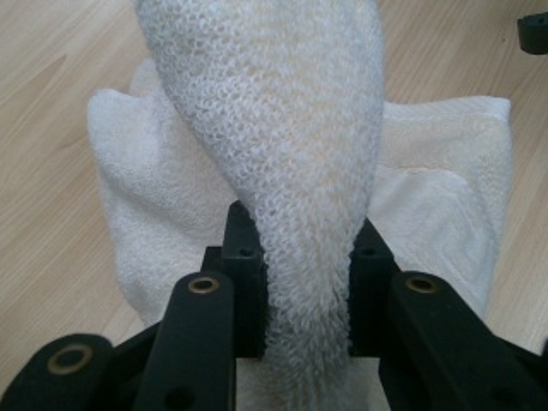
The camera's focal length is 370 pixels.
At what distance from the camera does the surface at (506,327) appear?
21.5cm
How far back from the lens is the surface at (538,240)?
23.1cm
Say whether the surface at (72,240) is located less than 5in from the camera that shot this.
No
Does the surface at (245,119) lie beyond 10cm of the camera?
No
